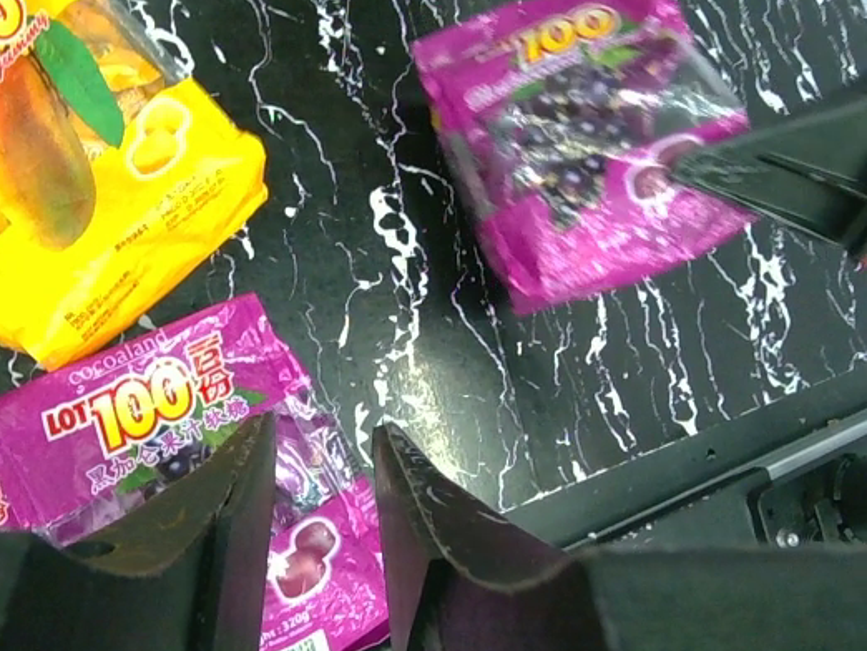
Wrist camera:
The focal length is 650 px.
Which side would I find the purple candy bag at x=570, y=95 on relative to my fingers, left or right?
Right.
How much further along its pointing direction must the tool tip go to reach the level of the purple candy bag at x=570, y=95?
~0.214 m.
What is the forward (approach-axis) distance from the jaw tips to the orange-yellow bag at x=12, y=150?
~0.142 m.
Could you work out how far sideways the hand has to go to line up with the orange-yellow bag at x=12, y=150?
0.128 m left.
